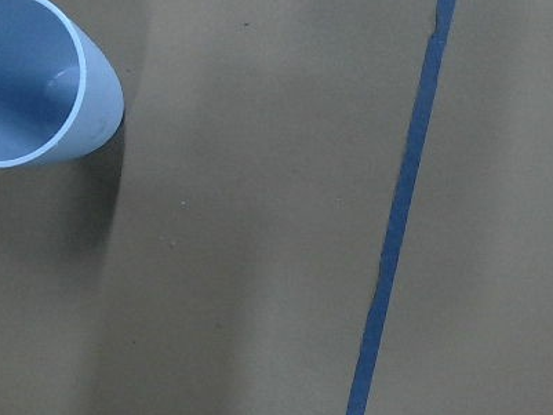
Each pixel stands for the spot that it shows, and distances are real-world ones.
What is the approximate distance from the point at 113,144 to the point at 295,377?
0.17 meters

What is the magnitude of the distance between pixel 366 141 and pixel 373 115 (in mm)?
15

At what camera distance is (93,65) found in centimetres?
28.1

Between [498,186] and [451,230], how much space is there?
0.117ft

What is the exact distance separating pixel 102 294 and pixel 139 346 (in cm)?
3.8

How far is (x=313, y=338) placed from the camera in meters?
0.37

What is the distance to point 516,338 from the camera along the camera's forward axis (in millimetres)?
367

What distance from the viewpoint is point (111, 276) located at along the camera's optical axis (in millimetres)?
374

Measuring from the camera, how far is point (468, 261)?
0.37 meters

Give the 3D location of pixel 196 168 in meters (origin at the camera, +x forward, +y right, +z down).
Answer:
(0.370, -0.047, -0.023)

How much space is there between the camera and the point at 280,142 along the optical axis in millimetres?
368

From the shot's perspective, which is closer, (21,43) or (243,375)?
(21,43)

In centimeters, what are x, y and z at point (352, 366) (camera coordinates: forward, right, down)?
(37.1, 4.2, 8.9)

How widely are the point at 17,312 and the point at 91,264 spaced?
0.05 metres

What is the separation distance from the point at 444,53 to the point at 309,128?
87 mm

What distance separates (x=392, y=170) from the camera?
0.37m

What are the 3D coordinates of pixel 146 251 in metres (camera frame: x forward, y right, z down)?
(0.373, -0.076, 0.026)

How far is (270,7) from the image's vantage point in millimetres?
365

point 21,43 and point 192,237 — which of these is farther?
point 192,237

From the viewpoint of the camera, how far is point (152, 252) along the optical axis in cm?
37.3
